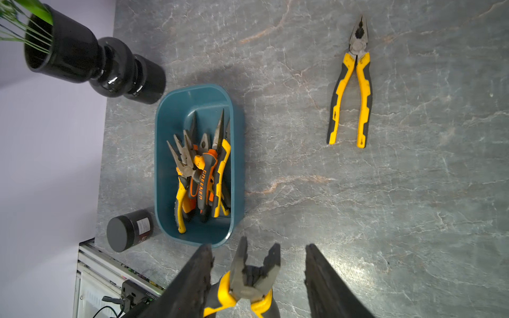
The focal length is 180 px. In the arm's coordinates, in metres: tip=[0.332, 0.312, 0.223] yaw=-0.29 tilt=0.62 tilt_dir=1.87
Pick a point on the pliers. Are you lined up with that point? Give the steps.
Pliers: pixel (356, 56)
Where the gripper would land if it went straight down: (304, 193)
Gap right in the picture ≈ 0.076 m
Gap up in the picture ≈ 0.189 m
Picture right, in the arm's axes = (cos(yaw), sin(yaw)) = (cos(-0.29), sin(-0.29)) = (0.958, -0.286)
Picture up, in the arm's axes = (-sin(yaw), cos(yaw)) = (0.286, 0.958)
Move = gap right × picture right + gap up × picture up = 0.076 × (0.958, -0.286) + 0.189 × (0.286, 0.958) = (0.127, 0.159) m
Goal = tip + move = (0.332, 0.312) + (0.127, 0.159) = (0.459, 0.471) m
Distance to move = √(0.127² + 0.159²) = 0.203 m
Lined up (within 0.02 m)? 0.203 ≥ 0.02, so no
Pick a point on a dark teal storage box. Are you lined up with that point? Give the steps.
Dark teal storage box: pixel (205, 98)
Where the gripper would land if it went straight down: (304, 193)
Gap right in the picture ≈ -0.177 m
Gap up in the picture ≈ 0.158 m
Picture right, in the arm's axes = (cos(yaw), sin(yaw)) = (cos(-0.29), sin(-0.29)) = (0.958, -0.286)
Picture up, in the arm's axes = (-sin(yaw), cos(yaw)) = (0.286, 0.958)
Move = gap right × picture right + gap up × picture up = -0.177 × (0.958, -0.286) + 0.158 × (0.286, 0.958) = (-0.124, 0.202) m
Goal = tip + move = (0.332, 0.312) + (-0.124, 0.202) = (0.208, 0.514) m
Distance to move = √((-0.124)² + 0.202²) = 0.237 m
Lined up (within 0.02 m)? 0.237 ≥ 0.02, so no
